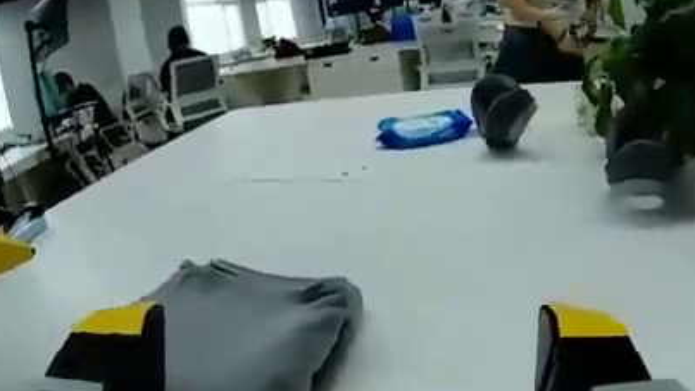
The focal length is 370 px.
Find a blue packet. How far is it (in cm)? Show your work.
Position in the image: (449, 124)
Edge pixels: (376, 136), (472, 123)
Span in the image = sqrt((472 - 376)**2 + (136 - 123)**2) = 97 px
True span ~ 18.2 cm
Distance = focal length * true span / span in the image = 370 * 18.2 / 97 = 69.4 cm
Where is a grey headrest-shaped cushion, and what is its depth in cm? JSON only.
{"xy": [502, 107], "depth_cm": 51.9}
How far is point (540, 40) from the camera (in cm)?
106.5
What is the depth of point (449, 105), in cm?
87.5
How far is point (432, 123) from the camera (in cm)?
69.0
